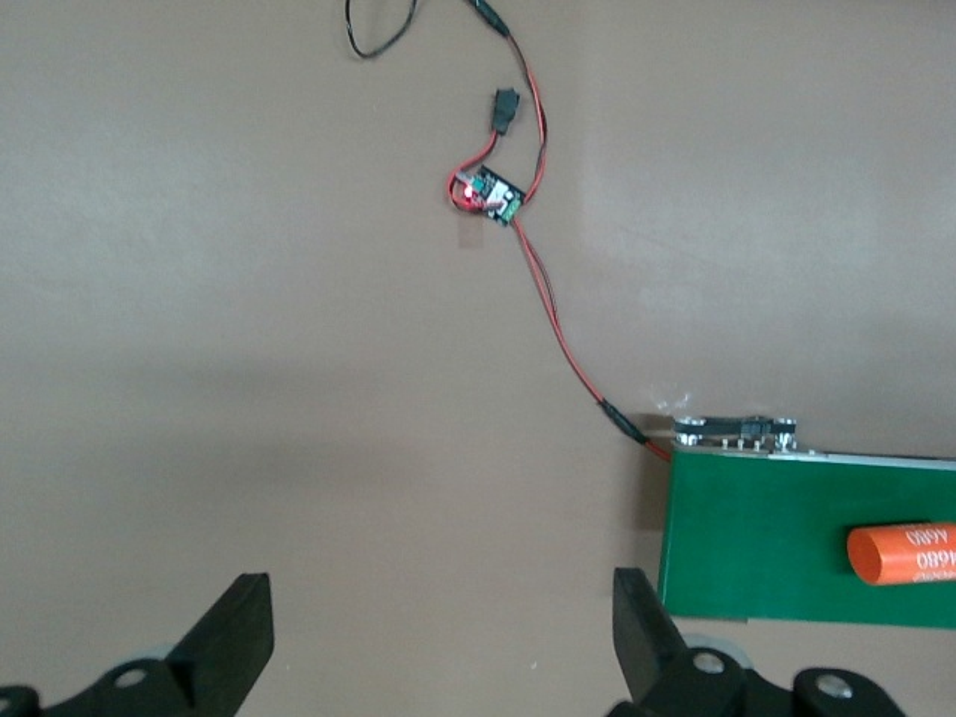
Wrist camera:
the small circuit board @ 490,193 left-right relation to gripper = right
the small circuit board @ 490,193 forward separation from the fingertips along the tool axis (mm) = 377
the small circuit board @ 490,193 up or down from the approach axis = up
